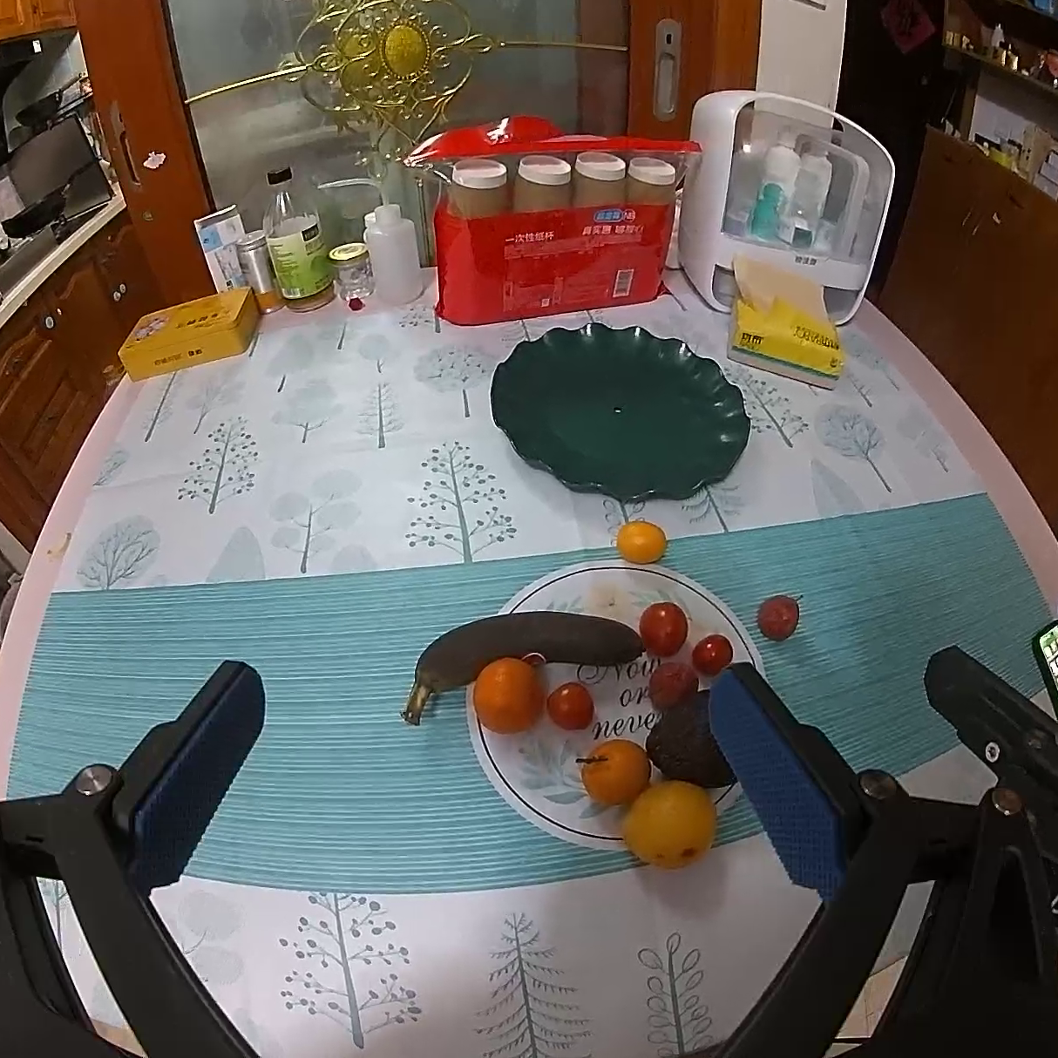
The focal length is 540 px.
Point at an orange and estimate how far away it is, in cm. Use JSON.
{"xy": [510, 697], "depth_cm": 29.2}
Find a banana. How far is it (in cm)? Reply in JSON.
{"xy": [573, 639], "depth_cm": 32.2}
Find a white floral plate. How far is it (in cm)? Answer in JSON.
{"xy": [529, 769], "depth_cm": 29.9}
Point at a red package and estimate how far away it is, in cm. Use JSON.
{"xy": [510, 265], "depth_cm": 53.0}
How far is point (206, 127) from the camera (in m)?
0.514
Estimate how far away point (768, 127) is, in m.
0.479
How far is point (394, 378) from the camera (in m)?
0.542
